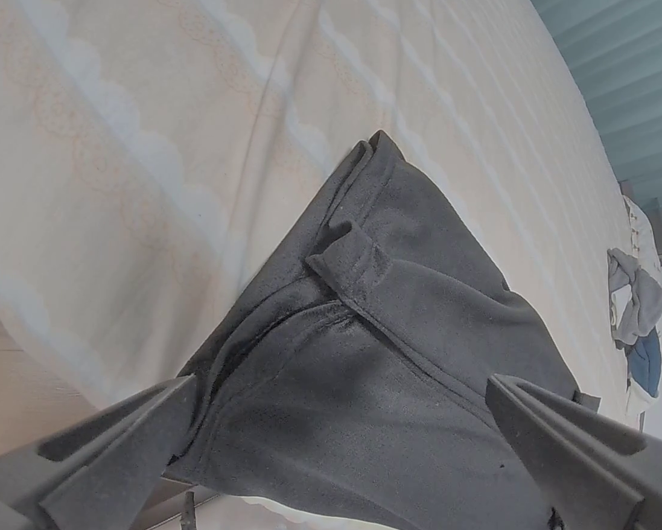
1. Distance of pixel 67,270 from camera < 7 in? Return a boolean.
true
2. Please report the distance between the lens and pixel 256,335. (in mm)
122 mm
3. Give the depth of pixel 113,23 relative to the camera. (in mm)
98 mm
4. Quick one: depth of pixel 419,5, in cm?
24.6 cm
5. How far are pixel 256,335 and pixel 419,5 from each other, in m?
0.335 m
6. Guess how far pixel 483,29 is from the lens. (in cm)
34.2 cm
